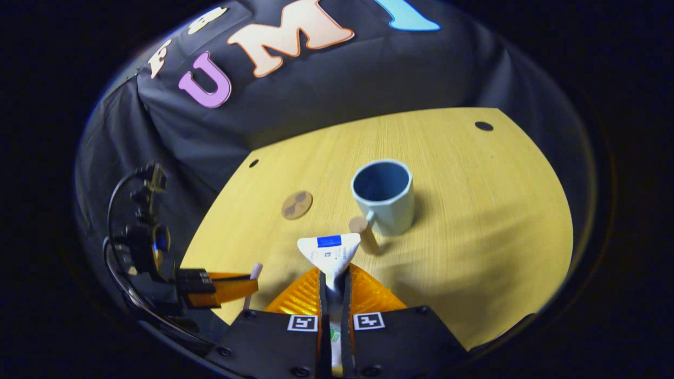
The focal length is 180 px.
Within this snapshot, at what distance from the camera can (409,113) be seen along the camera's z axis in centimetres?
50.3

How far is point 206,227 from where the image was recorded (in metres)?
0.54

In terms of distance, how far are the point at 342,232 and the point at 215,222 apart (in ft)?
1.72

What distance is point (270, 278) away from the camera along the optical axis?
0.28 meters

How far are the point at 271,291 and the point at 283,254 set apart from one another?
9.1cm

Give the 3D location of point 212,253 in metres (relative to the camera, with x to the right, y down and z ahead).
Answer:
(-0.403, 0.232, 0.417)

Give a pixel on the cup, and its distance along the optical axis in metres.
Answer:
(383,195), 0.278 metres

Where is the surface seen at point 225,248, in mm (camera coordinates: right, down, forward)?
(-324, 192, 400)

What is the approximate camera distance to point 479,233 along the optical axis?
0.19 meters

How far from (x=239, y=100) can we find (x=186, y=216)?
873 millimetres

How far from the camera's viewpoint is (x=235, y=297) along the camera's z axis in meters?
0.17

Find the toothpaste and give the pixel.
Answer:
[329, 249]

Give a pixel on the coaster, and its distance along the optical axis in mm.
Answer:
[296,204], 393 mm

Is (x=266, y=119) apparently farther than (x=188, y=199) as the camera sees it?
No

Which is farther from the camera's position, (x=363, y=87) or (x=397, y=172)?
(x=363, y=87)

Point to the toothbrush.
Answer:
[258, 268]

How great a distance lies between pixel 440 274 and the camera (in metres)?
0.18

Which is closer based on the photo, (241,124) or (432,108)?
(432,108)

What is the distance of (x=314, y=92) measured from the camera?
1.648 feet

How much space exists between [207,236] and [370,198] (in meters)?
0.62

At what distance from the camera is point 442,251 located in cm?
20.3
